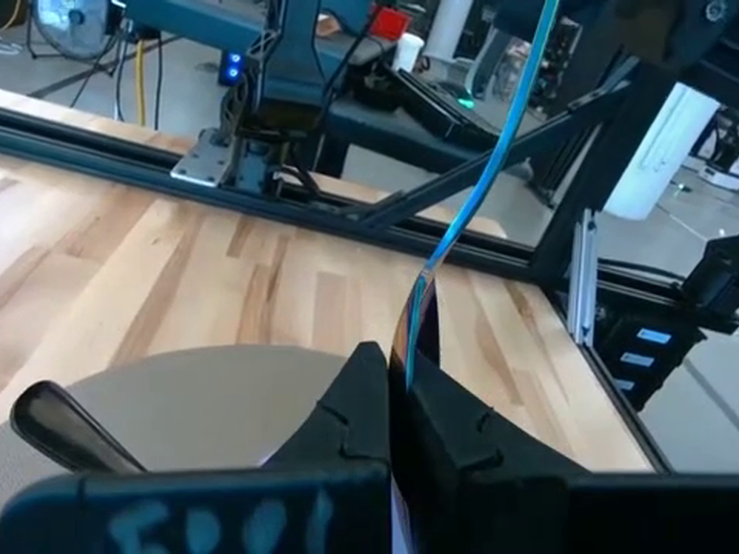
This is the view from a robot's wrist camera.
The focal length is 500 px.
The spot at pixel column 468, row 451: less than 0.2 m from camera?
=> yep
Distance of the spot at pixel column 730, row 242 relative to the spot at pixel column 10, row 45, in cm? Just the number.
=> 448.6
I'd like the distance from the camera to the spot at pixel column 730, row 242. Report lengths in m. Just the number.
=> 0.652
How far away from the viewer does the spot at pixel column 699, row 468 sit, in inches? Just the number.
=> 71.6
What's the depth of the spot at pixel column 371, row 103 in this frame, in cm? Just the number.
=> 90.0
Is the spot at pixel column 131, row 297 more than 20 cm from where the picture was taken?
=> yep
